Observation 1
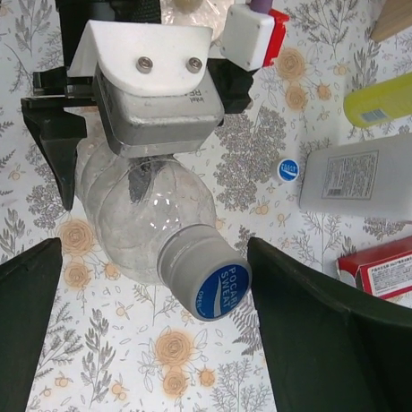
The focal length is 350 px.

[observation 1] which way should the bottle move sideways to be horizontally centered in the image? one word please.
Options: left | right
left
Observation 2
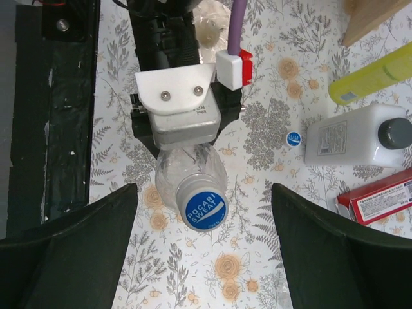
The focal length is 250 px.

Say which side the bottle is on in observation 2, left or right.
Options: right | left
right
